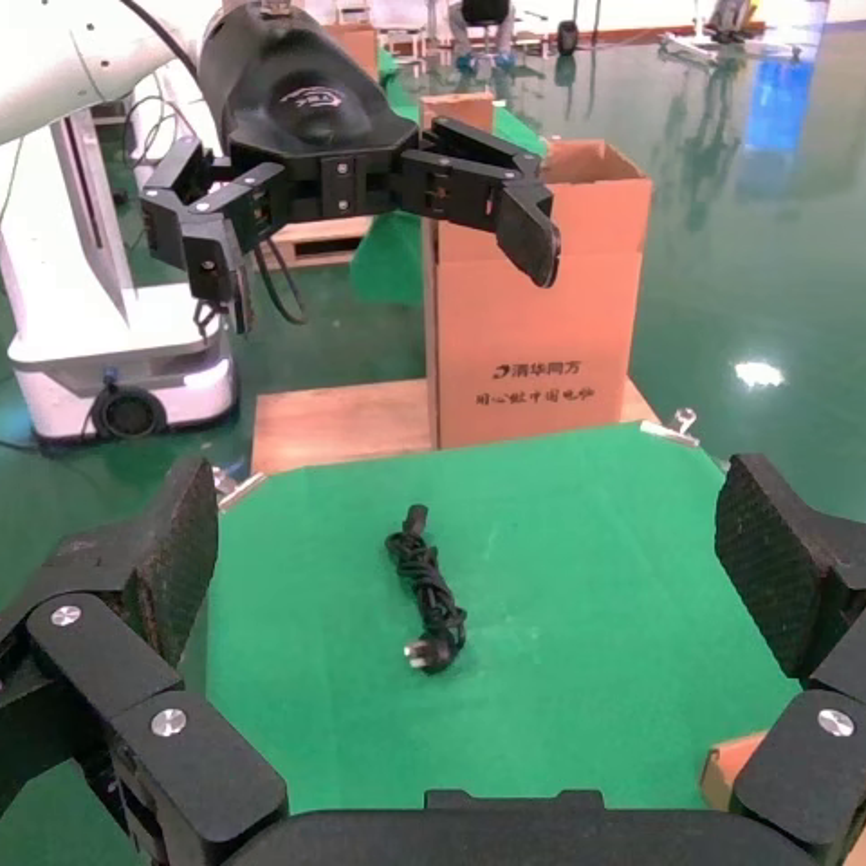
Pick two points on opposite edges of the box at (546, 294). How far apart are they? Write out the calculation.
True span ≈ 41.7 cm
Opposite edges: (426, 294), (637, 294)
Apparent span = 637 − 426 = 211 px
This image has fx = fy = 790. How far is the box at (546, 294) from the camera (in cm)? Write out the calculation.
Depth = focal length × true span ÷ apparent span = 790 × 41.7 ÷ 211 = 156.1 cm
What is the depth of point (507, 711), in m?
0.658
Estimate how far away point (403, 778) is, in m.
0.610
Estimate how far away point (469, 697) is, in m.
0.671
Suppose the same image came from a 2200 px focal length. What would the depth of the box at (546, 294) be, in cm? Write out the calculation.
Depth = focal length × true span ÷ apparent span = 2200 × 41.7 ÷ 211 = 434.8 cm
